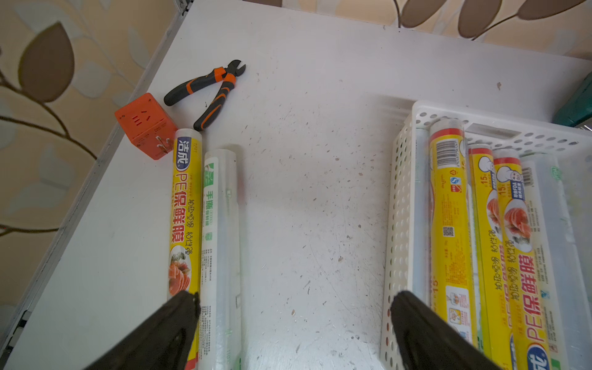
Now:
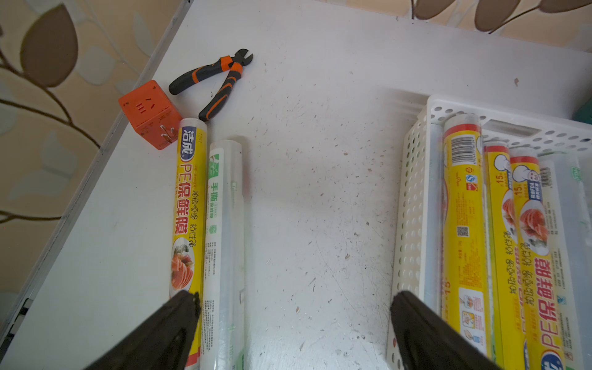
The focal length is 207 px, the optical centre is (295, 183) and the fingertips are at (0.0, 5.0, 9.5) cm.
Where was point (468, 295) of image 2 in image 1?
[454, 293]
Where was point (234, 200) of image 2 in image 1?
[229, 207]
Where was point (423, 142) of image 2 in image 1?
[409, 147]
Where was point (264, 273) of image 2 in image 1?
[259, 278]
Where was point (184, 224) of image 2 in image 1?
[180, 232]
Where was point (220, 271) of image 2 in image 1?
[216, 277]
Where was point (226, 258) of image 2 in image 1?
[222, 264]
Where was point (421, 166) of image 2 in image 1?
[408, 169]
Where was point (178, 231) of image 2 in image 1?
[175, 239]
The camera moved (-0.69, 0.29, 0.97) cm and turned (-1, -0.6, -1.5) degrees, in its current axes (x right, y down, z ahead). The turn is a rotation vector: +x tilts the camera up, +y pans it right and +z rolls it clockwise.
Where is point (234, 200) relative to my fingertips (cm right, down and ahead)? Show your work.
In image 1: (229, 207)
Lens distortion: small
With the camera's turn undone = (229, 207) rotated by (1, 0.6, 1.5) degrees = (231, 202)
Parallax in x = 231 - 234 = -3 px, too small to triangulate
Estimated depth ≈ 27.3 cm
Right of the camera ≈ -8.0 cm
Down from the camera ≈ 2.0 cm
From the fingertips = (right, down, depth) - fingertips = (-8.0, 2.0, 27.3) - (0.0, 5.0, 9.5) = (-8.0, -3.0, 17.8) cm
Is that point where the fingertips would close? no
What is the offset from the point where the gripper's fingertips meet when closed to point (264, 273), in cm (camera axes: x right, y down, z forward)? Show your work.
In image 1: (259, 278)
Lens distortion: small
With the camera's turn undone = (259, 278) rotated by (1, 0.6, 1.5) degrees = (259, 273)
Parallax in x = 259 - 264 = -5 px, too small to triangulate
Estimated depth ≈ 28.5 cm
Right of the camera ≈ -4.3 cm
Down from the camera ≈ 11.6 cm
From the fingertips = (right, down, depth) - fingertips = (-4.3, 11.6, 28.5) - (0.0, 5.0, 9.5) = (-4.3, 6.6, 19.0) cm
Is that point where the fingertips would close? no
